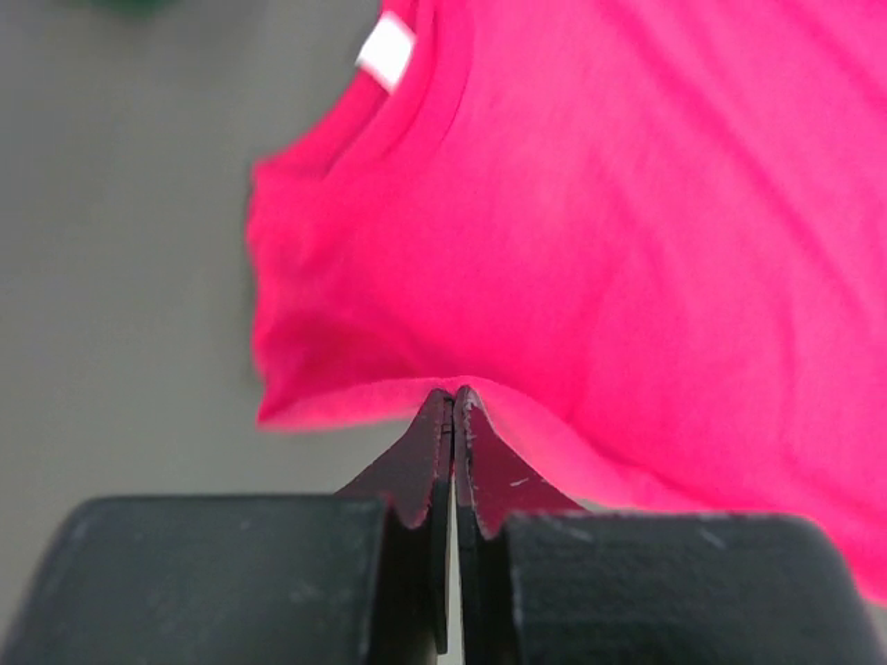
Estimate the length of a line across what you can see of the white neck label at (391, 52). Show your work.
Real size ≈ 2.5 cm
Opposite edges: (367, 37), (408, 63)
Apparent size = √((408 - 367)² + (63 - 37)²) = 49 px
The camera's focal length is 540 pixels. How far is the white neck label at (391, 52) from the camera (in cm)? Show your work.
Depth = focal length × real size / apparent size = 540 × 2.5 / 49 = 27.6 cm
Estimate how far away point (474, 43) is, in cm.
31.0
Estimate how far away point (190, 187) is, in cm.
28.8
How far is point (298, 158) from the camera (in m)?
0.294
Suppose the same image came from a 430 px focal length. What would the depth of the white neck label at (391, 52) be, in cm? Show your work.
Depth = focal length × real size / apparent size = 430 × 2.5 / 49 = 21.9 cm
